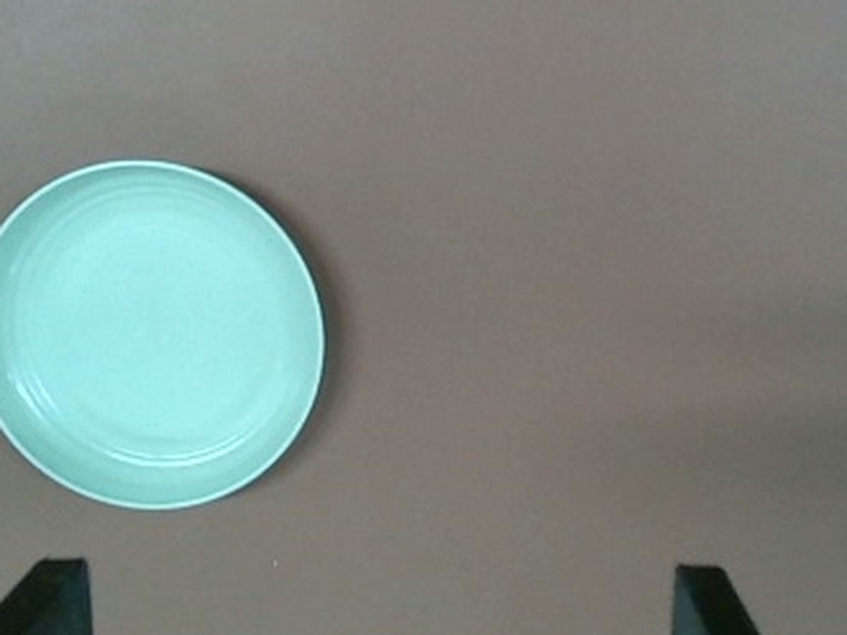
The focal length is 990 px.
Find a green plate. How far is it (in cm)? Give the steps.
Position in the image: (144, 331)
Endpoints: (147, 162), (147, 508)
Size in pixels = 508 − 162 = 346 px
Real size ≈ 19.9 cm
Depth = focal length × real size / size in pixels = 990 × 19.9 / 346 = 56.9 cm
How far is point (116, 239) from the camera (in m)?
0.561
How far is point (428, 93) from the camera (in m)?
0.552
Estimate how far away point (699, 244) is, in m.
0.560
